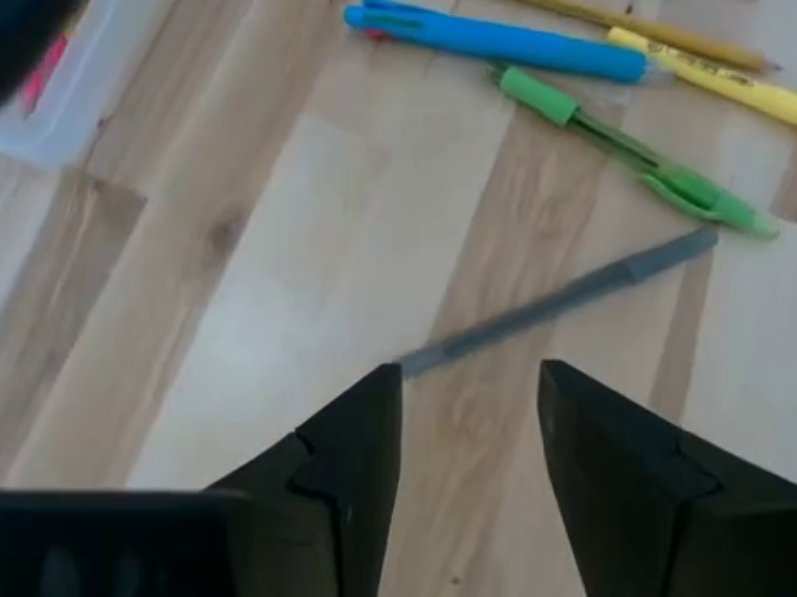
> If the green pen @ (685, 188) had to be moved to sit on the centre marker, should it go left or right?
[A] right
[B] left
[B] left
> To push the grey pen @ (628, 271) toward the gripper, which side of it should your hand go on, left or right, as seen from the camera?
[A] right
[B] left
[A] right
> If a tool sits on the right side of the grey pen @ (628, 271) in the camera's view and pushes it sideways, will the grey pen @ (628, 271) move away from the gripper?
[A] no
[B] yes
[A] no
> If the picture were mirrored top-to-bottom, would the blue pen @ (390, 19) then sit nearer the bottom edge than the green pen @ (685, 188)?
[A] yes
[B] no
[A] yes
> With image x growing to the right, if the target is the green pen @ (685, 188) and the gripper is at the blue pen @ (390, 19), is the error (target x minus gripper x) negative or positive?
[A] negative
[B] positive
[B] positive
